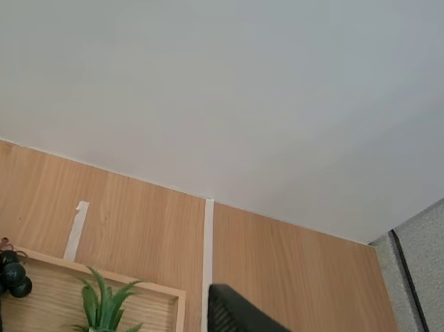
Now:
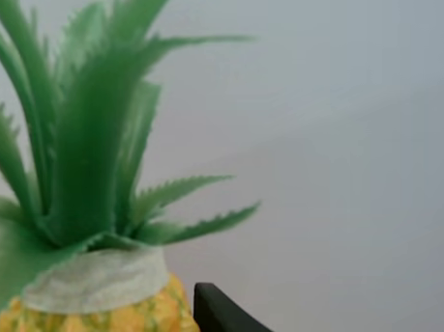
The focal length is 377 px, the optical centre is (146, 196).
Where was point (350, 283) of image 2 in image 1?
[197, 82]
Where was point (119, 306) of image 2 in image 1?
moved
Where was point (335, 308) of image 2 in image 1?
[184, 109]
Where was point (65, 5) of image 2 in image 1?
out of view
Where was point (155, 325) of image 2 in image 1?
moved
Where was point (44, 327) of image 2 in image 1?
moved
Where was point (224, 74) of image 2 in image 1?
out of view
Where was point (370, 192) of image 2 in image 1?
out of view
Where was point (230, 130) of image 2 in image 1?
out of view
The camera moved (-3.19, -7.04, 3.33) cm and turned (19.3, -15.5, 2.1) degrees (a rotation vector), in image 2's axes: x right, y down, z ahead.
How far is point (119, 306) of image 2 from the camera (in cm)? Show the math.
Same point in image 1: it moved, so can't triangulate
Estimated depth: about 8.4 cm
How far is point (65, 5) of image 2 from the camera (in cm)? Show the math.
Same point in image 1: out of view, so can't triangulate
Estimated depth: about 27.0 cm
